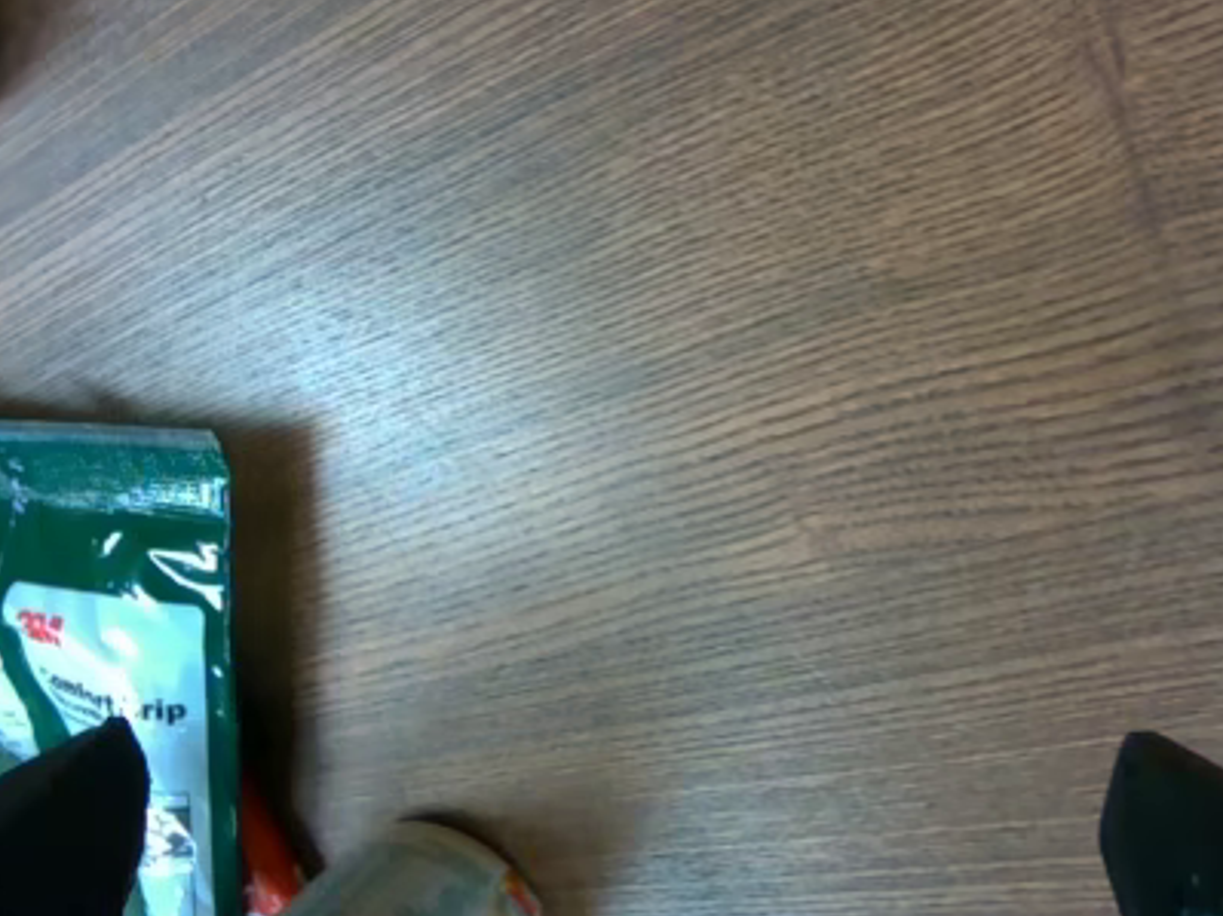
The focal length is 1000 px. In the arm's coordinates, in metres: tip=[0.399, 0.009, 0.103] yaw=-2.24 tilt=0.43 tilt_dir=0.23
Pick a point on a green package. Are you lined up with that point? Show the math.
Green package: pixel (53, 522)
Going straight down, the gripper lands at: (819, 500)
Offset right in the image ≈ -0.186 m
Offset up in the image ≈ -0.017 m
Image right, in the arm's axes = (cos(yaw), sin(yaw)) = (cos(-2.24), sin(-2.24)) = (-0.620, -0.784)
Image up, in the arm's axes = (-sin(yaw), cos(yaw)) = (0.784, -0.620)
Move = offset right · image right + offset up · image up = -0.186 · (-0.620, -0.784) + (-0.017) · (0.784, -0.620) = (0.102, 0.156) m
Target = tip + move = (0.399, 0.009) + (0.102, 0.156) = (0.501, 0.165) m
Length of the move = √(0.102² + 0.156²) = 0.186 m
Lined up (within 0.02 m)? 0.186 ≥ 0.02, so no
